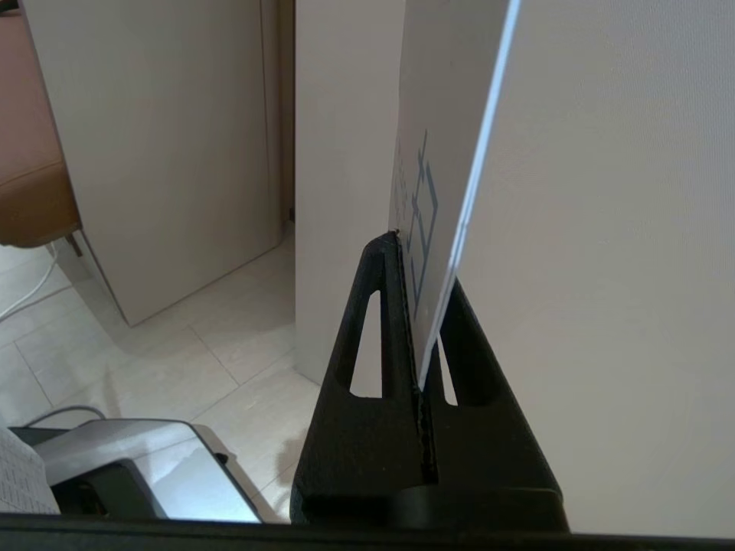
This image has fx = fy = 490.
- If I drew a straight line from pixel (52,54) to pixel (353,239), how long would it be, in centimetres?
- The distance is about 50.3 cm.
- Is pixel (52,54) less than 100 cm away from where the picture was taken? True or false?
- True
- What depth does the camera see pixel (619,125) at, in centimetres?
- The camera is 37.6 cm from pixel (619,125).
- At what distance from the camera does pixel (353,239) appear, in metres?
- Its depth is about 0.626 m.
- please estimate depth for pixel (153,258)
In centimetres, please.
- Around 102.4 cm.
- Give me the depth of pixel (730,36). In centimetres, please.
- Approximately 30.9 cm.
